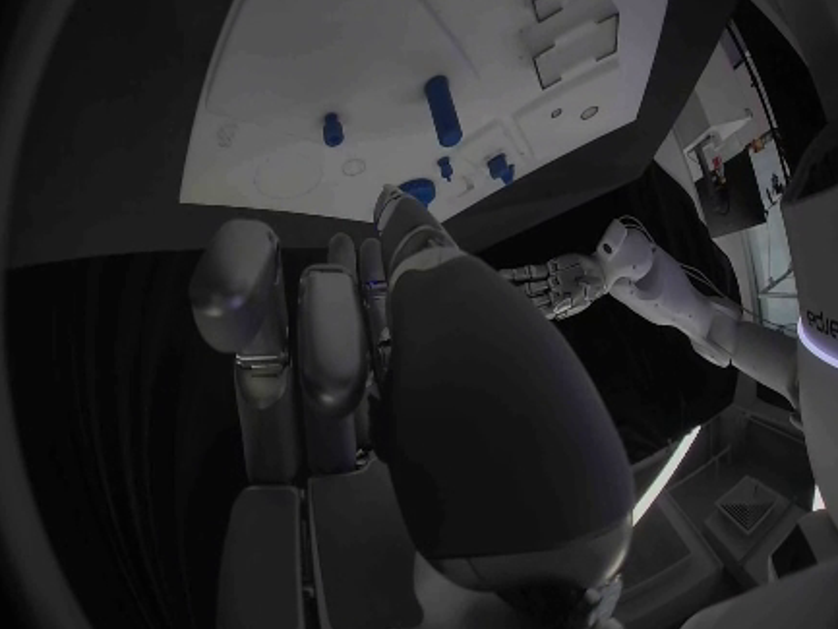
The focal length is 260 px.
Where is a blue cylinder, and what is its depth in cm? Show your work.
Pixel: (438, 89)
Opposite edges: (434, 79), (453, 146)
Apparent span = sqrt((453 - 434)**2 + (146 - 79)**2) = 70 px
Actual span ~ 4.0 cm
Distance = focal length * actual span / apparent span = 260 * 4.0 / 70 = 14.9 cm
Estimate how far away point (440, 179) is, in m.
0.308
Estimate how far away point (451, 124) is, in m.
0.147
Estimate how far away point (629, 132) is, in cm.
32.3
